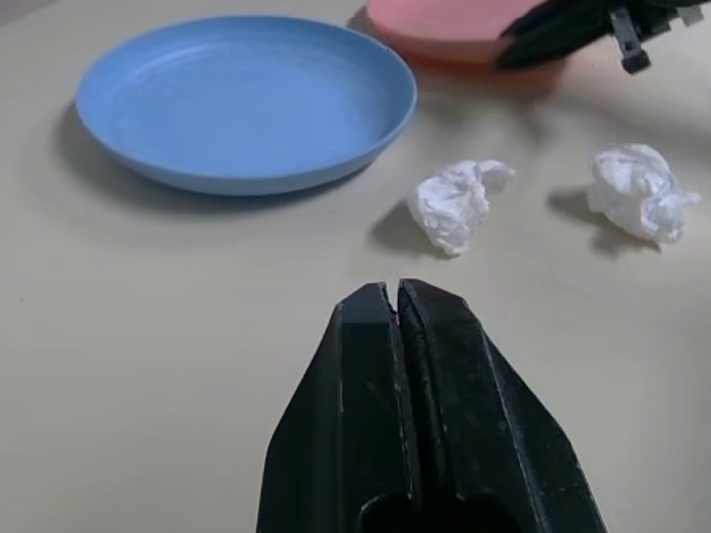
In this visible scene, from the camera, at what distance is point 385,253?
28.5cm

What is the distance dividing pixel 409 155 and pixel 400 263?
8.5 centimetres

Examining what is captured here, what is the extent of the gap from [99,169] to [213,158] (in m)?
0.062

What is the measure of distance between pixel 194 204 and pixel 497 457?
0.267 m

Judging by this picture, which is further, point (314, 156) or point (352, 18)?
point (352, 18)

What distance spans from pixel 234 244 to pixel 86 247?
0.068m

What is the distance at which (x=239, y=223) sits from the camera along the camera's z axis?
0.979 feet

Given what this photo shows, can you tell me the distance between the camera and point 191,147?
0.335 meters

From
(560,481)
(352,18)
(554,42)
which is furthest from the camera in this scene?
(352,18)

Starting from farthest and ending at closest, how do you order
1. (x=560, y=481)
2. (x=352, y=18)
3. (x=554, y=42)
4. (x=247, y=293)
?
(x=352, y=18) → (x=554, y=42) → (x=247, y=293) → (x=560, y=481)

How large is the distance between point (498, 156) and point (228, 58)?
19.4 centimetres

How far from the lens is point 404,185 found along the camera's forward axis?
0.322m

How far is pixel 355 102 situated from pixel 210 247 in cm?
14.0

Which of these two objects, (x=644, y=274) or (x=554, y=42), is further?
(x=554, y=42)

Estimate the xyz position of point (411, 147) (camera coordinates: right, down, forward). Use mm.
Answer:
(31, -66, 345)

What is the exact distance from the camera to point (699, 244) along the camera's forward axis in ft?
0.955

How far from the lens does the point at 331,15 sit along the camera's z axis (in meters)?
0.480

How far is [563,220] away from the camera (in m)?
0.303

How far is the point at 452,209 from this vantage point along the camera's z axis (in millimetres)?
287

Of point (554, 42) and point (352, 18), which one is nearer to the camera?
point (554, 42)

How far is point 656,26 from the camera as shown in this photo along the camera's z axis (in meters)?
0.328

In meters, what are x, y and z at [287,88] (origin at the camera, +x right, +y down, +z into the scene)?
(-0.042, -0.111, 0.386)

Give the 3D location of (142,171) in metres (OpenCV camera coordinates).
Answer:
(-0.103, -0.046, 0.300)
